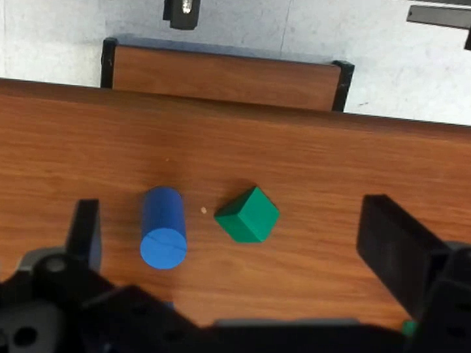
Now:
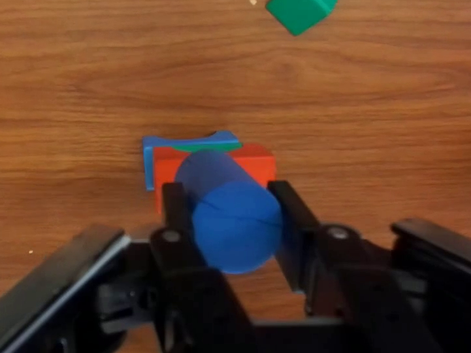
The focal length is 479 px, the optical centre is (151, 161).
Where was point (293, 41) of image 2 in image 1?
[235, 245]
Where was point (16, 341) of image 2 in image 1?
on the gripper
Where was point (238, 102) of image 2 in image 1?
[182, 283]
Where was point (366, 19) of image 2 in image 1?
[298, 237]
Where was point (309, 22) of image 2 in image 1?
[246, 240]
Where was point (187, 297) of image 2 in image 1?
on the gripper
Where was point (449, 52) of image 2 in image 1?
[367, 270]
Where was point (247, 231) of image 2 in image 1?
moved
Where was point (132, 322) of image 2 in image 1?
on the gripper
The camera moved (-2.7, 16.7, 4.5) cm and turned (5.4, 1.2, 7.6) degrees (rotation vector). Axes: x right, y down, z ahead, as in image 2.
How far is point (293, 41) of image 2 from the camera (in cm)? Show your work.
In image 1: (235, 245)
Lens distortion: small
With the camera's turn undone = (235, 245) rotated by (-5.4, -1.2, -7.6) degrees = (240, 280)
Parallax in y = 280 - 41 = 239 px
Pixels from centre = 280 - 161 = 119 px
Depth = (focal length · move down - pixels from centre · move ahead) / parallax = (479 · 16.7 - 119 · 4.5) / 239 = (7999.3 - 535.5) / 239 = 7463.8 / 239 = 31.2 cm
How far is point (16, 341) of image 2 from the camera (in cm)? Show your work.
In image 1: it moves with the camera, so can't triangulate
Depth ≈ 8.8 cm
